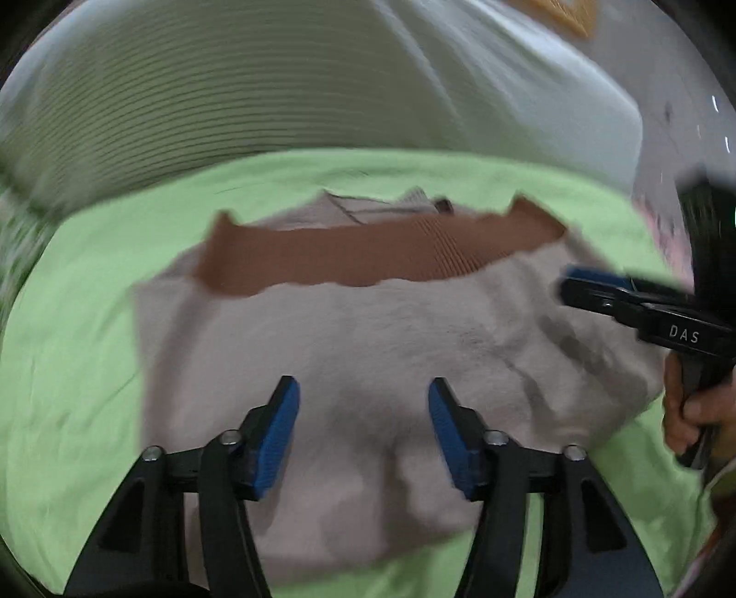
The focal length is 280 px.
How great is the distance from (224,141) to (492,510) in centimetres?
39.6

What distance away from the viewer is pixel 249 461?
67 mm

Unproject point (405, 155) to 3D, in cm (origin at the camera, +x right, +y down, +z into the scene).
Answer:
(6.1, -21.3, 36.3)

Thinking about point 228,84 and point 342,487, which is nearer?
point 342,487

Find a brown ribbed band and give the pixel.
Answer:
(368, 258)

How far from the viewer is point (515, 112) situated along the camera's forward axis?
0.350 metres

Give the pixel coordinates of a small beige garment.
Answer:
(359, 350)

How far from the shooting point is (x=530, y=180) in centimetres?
39.3

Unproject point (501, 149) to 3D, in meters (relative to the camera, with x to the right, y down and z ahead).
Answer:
(0.241, -0.271, 0.398)

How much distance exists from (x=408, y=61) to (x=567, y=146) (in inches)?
15.54

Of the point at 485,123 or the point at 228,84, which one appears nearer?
the point at 228,84

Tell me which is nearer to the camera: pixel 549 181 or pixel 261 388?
pixel 261 388

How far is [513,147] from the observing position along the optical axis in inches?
15.62

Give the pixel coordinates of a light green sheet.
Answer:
(74,350)

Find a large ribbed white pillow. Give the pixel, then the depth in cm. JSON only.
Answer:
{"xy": [230, 83], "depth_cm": 22.4}

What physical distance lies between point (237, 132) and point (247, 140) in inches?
0.68

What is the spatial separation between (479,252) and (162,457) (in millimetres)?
270

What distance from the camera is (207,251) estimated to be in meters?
0.216

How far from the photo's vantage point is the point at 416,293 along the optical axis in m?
0.212

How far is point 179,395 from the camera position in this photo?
0.155 m

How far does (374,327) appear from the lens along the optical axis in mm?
188
